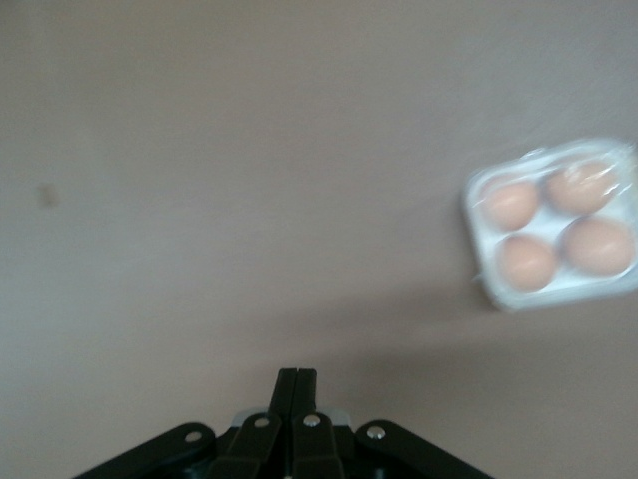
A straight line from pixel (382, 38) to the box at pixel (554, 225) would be 20.2 centimeters long.
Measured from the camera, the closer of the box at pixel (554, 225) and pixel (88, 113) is the box at pixel (554, 225).
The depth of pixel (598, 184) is 24.2 centimeters.
